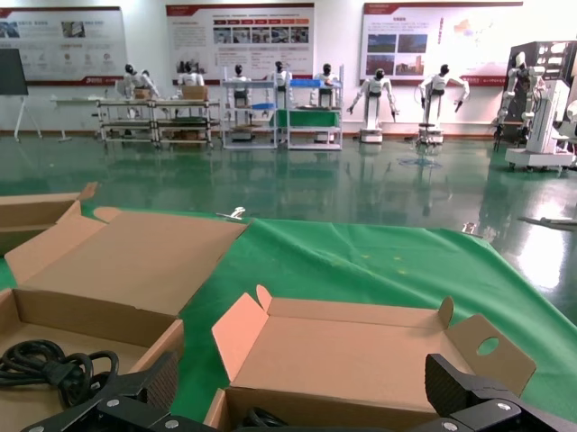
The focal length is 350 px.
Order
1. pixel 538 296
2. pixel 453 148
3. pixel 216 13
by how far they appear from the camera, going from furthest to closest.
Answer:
1. pixel 216 13
2. pixel 453 148
3. pixel 538 296

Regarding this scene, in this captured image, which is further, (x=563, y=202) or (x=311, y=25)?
(x=311, y=25)

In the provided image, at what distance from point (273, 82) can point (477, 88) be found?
9.691ft

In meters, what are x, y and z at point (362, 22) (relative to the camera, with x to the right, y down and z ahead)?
(1.063, -2.852, 5.130)

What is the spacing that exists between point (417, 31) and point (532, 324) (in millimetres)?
5537

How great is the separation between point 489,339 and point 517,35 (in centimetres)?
589.0

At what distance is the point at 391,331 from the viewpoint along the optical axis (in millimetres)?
433

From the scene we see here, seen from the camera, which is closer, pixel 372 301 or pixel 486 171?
pixel 372 301

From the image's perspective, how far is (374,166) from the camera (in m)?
4.05

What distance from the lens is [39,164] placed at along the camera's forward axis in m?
4.24

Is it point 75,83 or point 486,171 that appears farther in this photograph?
point 75,83

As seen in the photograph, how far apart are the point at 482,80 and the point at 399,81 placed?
1.16 meters

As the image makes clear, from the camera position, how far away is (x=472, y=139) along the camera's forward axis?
5.35m

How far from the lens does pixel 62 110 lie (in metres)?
5.92

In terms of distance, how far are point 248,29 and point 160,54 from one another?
59.21 inches

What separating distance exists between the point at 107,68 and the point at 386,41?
175.22 inches

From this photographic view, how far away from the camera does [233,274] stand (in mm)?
596

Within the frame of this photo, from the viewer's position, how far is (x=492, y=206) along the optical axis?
2916mm

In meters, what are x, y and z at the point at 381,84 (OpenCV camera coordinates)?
(1.236, -1.803, 4.752)

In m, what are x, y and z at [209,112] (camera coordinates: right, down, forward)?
(-1.237, -1.620, 5.410)

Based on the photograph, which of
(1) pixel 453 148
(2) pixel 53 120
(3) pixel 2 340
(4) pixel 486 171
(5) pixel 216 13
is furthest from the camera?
(2) pixel 53 120

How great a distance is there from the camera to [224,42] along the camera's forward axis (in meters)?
5.54

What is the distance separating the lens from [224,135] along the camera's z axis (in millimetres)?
5299
